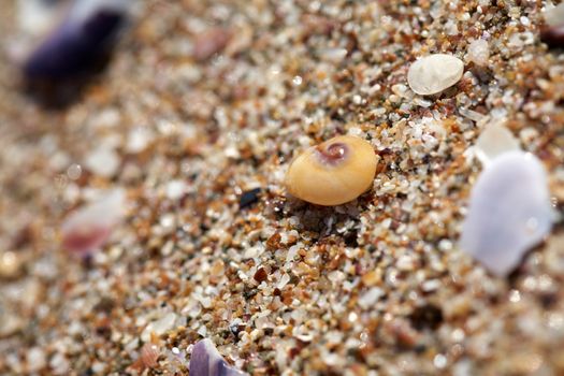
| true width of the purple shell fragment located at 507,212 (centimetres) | 1.0 |
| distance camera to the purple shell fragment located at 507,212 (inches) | 4.4 |
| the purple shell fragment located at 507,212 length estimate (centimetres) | 1.5 |
